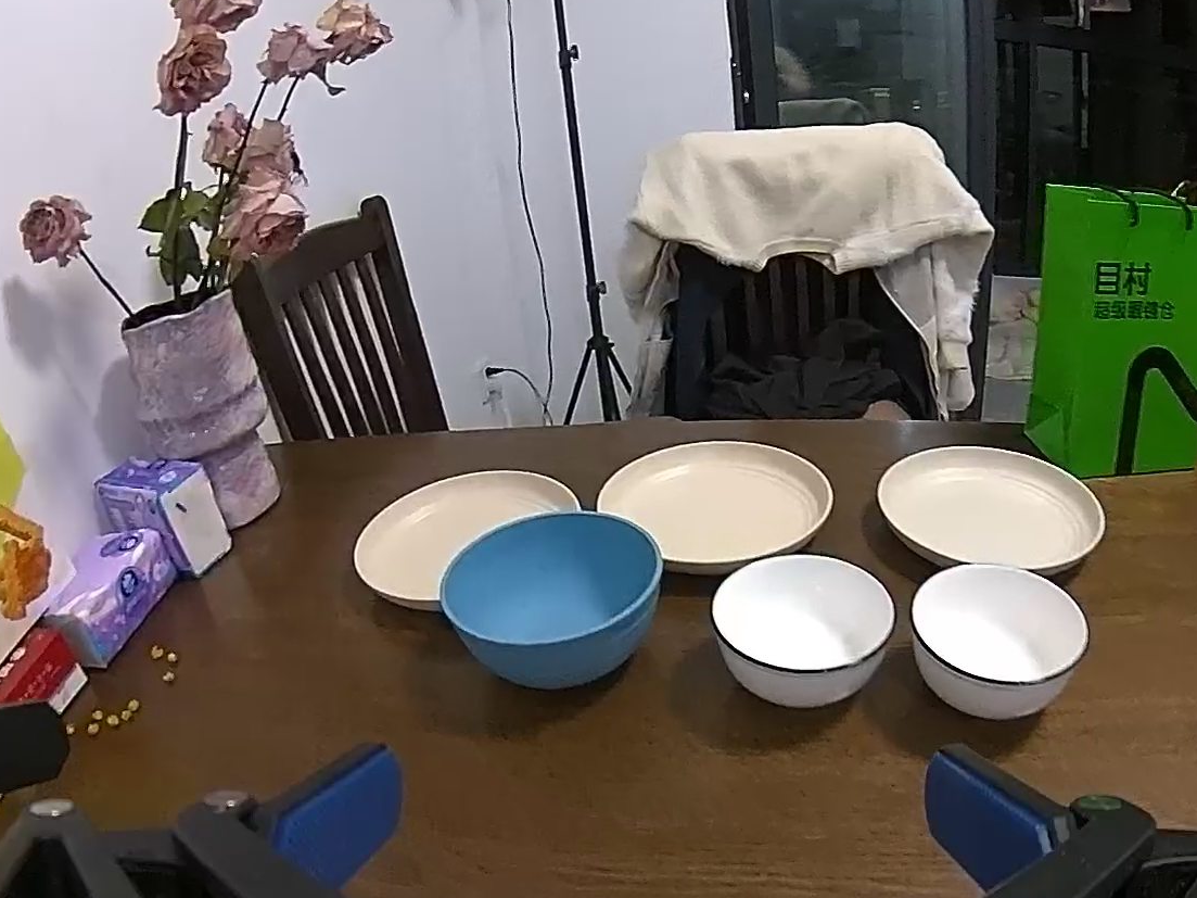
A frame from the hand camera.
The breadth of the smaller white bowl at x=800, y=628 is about 4.5 inches.
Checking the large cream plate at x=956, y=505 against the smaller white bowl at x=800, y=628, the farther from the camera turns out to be the large cream plate.
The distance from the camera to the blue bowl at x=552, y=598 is 23.7 inches.
